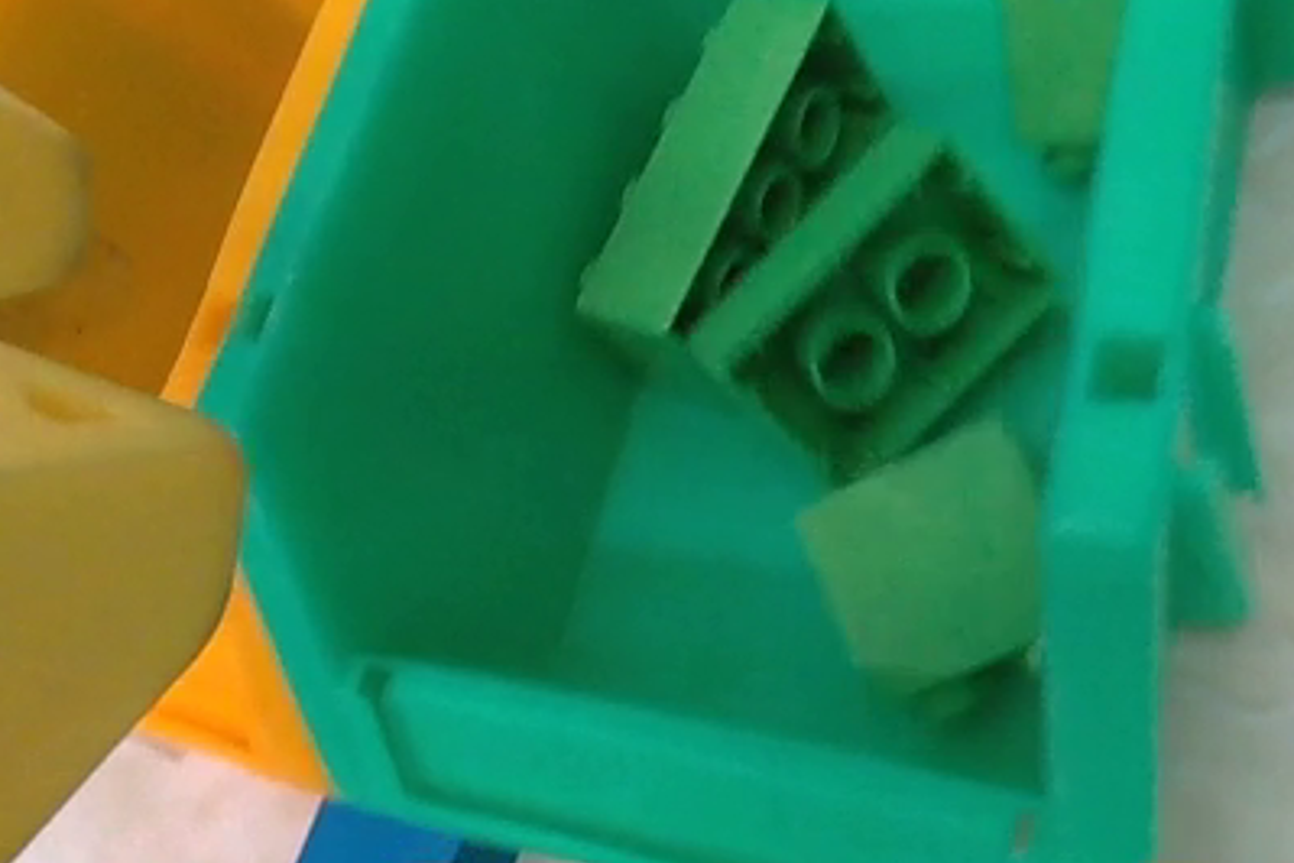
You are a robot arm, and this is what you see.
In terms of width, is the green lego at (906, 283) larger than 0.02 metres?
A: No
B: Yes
B
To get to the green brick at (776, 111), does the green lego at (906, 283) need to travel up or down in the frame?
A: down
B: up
B
